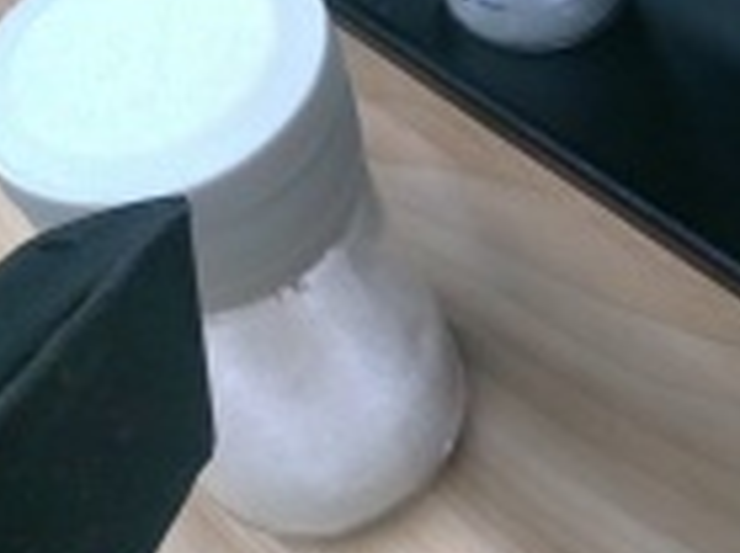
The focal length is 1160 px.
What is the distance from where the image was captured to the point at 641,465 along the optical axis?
0.275 m

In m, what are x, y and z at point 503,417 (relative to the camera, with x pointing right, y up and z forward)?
(0.034, -0.035, 0.289)

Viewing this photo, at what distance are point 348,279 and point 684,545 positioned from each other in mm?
110

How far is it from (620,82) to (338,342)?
0.142 m

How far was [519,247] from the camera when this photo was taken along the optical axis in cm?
31.4

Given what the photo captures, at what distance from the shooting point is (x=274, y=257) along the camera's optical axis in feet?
0.621

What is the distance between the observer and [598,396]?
0.287m

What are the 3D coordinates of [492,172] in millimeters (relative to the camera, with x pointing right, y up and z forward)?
(35, 29, 329)

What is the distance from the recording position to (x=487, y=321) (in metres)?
0.304

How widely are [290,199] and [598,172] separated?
14.6 centimetres

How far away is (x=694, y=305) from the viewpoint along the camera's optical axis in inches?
11.59

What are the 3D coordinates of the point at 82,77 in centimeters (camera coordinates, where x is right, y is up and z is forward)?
(-4.2, 3.0, 18.3)

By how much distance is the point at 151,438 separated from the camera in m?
0.088

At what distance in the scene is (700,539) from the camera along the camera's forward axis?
0.865 ft

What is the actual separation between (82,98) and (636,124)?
0.176m

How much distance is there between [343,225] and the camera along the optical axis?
198mm
